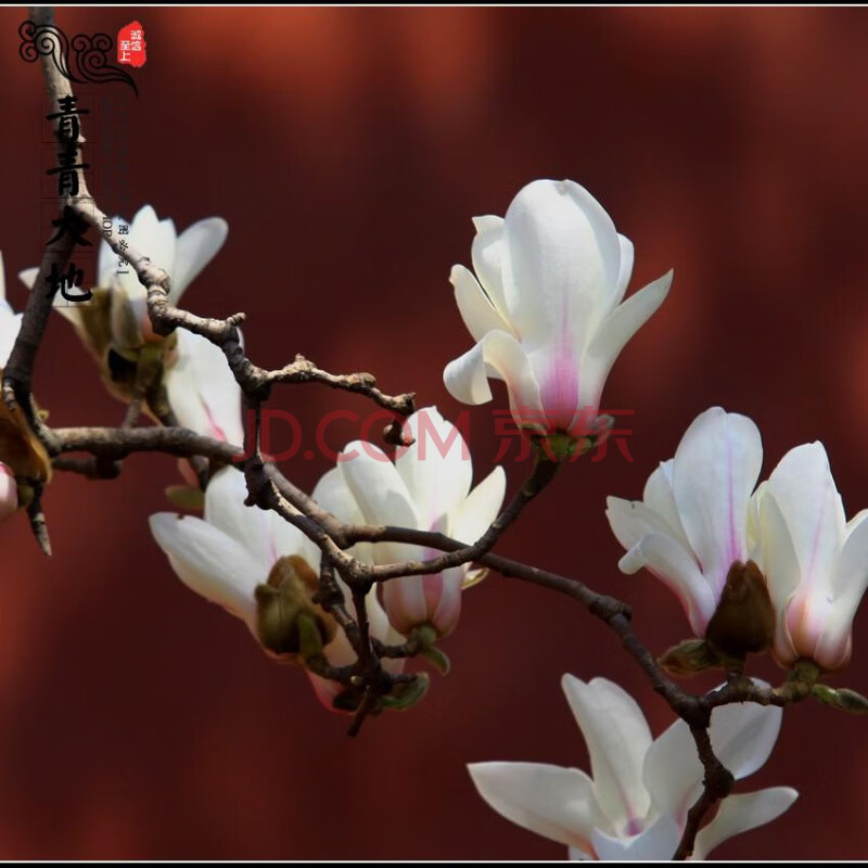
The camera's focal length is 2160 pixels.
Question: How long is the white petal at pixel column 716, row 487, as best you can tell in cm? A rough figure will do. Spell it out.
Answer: Seven centimetres.

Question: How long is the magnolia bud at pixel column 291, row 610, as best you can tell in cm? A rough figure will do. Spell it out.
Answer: Four centimetres.

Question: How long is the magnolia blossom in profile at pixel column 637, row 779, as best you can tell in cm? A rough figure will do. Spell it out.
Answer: Twelve centimetres.

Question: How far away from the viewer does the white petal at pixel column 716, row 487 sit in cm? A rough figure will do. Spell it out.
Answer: Seventy-seven centimetres.

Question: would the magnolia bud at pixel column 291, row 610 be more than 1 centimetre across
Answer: Yes.

